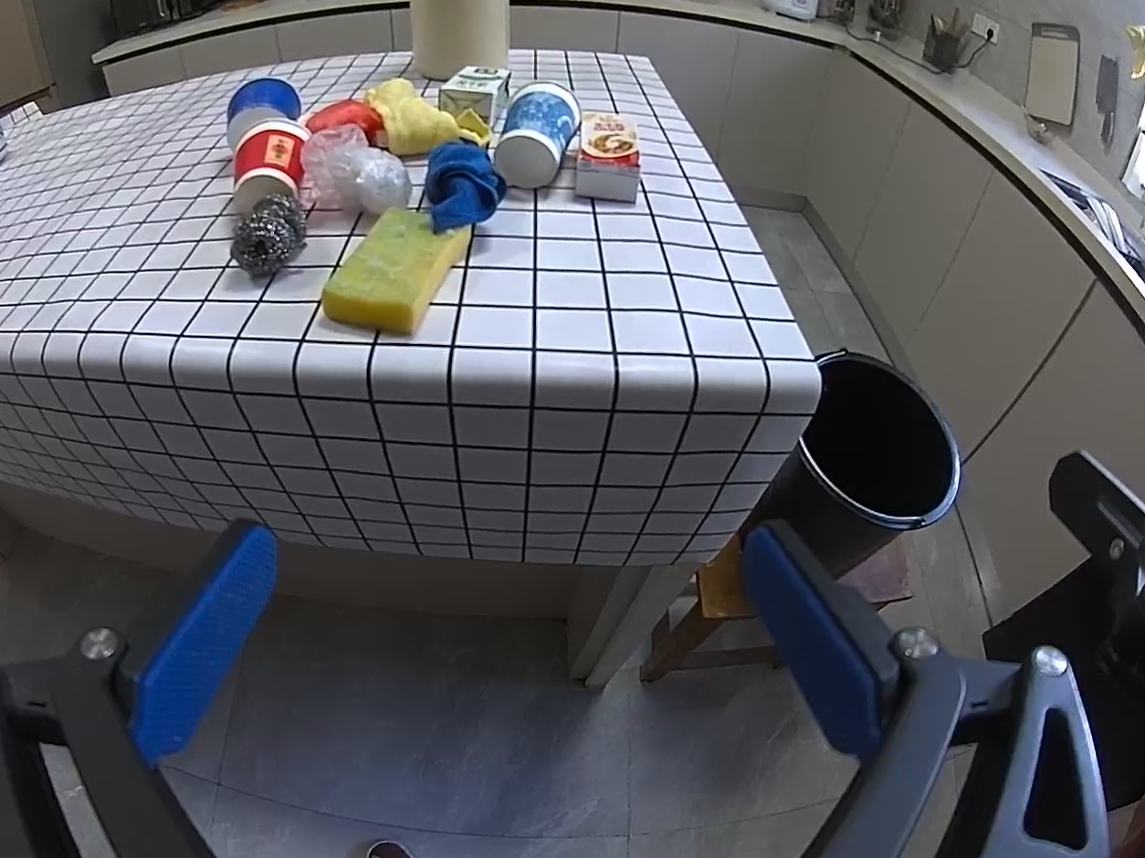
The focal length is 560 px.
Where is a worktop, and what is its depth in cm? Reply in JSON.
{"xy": [565, 325], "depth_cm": 33.1}
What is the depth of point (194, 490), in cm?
41.6
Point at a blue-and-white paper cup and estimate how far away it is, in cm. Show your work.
Position in the image: (540, 133)
Edges: (501, 123), (569, 149)
Size in pixels = √((569 − 501)² + (149 − 123)²) = 73 px
Physical size ≈ 5.9 cm
Depth = focal length × physical size / size in pixels = 560 × 5.9 / 73 = 45.3 cm
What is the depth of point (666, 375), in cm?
30.3
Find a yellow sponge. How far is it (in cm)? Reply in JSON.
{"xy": [395, 277], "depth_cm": 32.6}
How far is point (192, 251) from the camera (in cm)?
39.8
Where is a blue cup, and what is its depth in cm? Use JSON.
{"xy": [263, 100], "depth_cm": 46.0}
